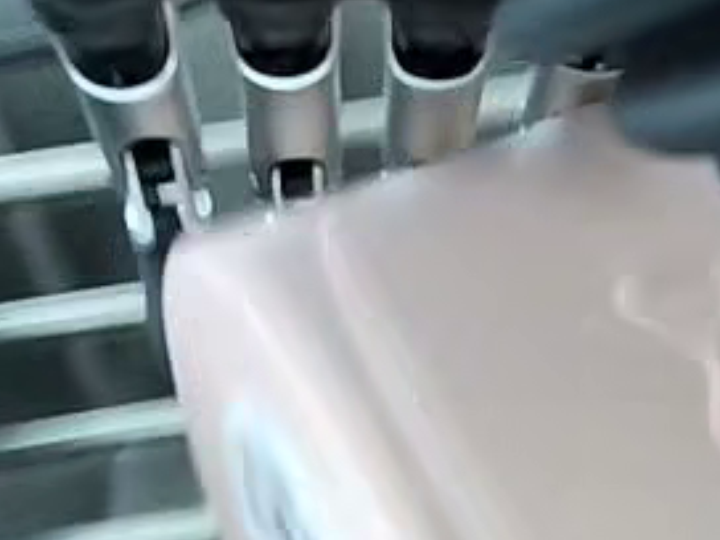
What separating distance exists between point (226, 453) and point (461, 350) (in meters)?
0.039

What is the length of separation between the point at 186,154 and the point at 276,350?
0.064 metres

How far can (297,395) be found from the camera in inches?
3.45

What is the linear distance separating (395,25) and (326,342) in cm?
6.3

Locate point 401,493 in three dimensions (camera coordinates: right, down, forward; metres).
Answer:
(0.004, 0.022, 0.080)

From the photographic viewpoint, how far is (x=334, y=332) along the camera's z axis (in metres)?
0.089

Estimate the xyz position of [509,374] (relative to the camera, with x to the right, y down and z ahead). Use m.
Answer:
(0.016, 0.011, 0.086)

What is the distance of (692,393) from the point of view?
0.280 feet

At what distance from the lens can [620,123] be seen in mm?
73

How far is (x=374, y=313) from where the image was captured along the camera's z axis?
0.089 m

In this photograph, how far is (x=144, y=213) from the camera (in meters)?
0.138

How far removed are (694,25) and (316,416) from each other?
0.051 meters

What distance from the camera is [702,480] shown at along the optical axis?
0.271 feet

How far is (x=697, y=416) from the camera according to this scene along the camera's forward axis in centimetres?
8.5

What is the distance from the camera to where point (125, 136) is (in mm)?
138

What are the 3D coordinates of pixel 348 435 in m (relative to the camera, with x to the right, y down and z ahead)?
(-0.001, 0.017, 0.083)
